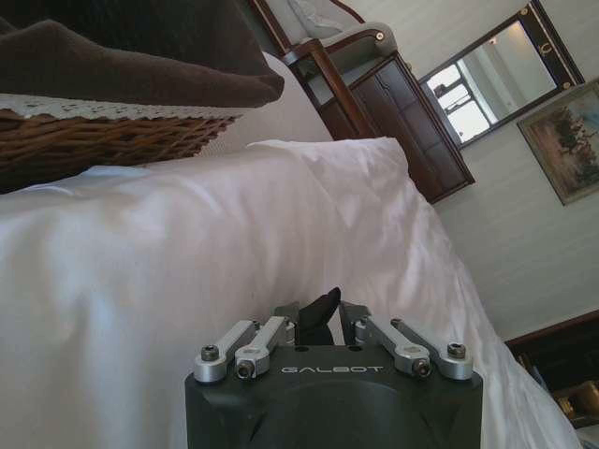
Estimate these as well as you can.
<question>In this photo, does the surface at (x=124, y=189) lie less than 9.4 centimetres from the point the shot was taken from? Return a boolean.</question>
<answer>false</answer>
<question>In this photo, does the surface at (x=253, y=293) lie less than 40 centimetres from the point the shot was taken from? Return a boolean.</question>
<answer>true</answer>
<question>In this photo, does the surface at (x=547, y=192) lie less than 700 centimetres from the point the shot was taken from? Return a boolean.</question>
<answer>true</answer>
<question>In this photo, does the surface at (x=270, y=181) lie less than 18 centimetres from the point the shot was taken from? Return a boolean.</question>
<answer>false</answer>
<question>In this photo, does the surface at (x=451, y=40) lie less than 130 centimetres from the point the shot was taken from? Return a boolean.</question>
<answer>false</answer>
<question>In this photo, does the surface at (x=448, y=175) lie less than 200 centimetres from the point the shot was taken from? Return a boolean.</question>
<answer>false</answer>
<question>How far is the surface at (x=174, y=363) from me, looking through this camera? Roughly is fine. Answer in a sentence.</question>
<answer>The camera's distance to the surface at (x=174, y=363) comes out to 14 centimetres.</answer>
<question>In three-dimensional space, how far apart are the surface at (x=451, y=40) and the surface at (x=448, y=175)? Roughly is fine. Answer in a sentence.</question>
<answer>Going straight from the surface at (x=451, y=40) to the surface at (x=448, y=175) covers 113 centimetres.</answer>
